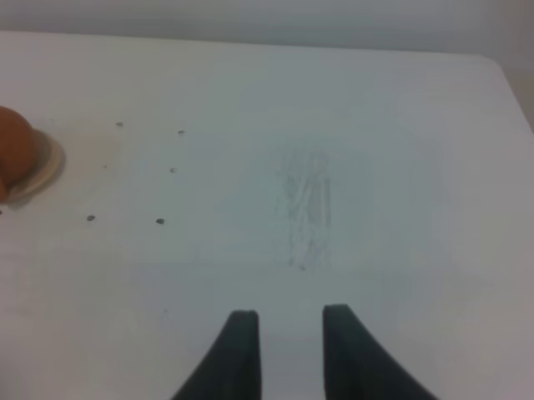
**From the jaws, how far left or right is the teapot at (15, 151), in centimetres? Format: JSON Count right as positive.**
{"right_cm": -22.5}

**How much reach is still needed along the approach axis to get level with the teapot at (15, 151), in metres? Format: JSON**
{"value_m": 0.363}

